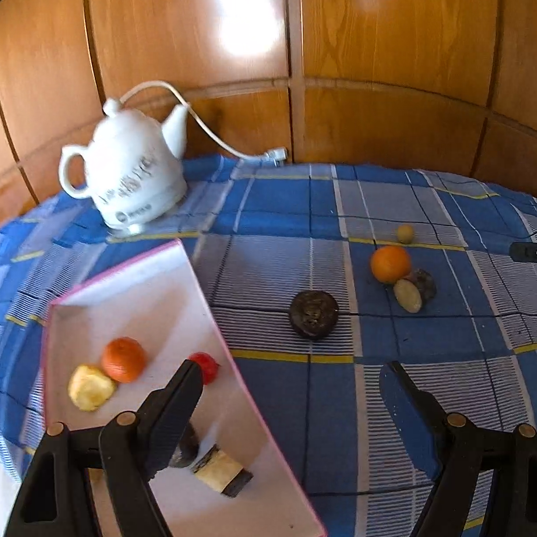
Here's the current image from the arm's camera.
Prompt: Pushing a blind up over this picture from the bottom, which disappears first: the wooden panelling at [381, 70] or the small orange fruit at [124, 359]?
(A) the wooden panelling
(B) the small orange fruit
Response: B

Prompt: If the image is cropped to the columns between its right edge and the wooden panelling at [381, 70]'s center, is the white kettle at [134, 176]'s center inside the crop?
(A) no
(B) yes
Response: A

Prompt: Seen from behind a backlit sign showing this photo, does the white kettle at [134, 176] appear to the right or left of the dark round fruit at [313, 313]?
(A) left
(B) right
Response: B

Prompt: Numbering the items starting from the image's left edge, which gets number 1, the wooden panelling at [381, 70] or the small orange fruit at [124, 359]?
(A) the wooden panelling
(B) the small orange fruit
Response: B

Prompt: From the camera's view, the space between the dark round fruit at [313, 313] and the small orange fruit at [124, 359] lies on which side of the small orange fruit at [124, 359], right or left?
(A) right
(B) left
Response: A

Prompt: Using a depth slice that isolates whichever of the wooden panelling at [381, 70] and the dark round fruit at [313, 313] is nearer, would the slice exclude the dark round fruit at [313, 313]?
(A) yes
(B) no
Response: B

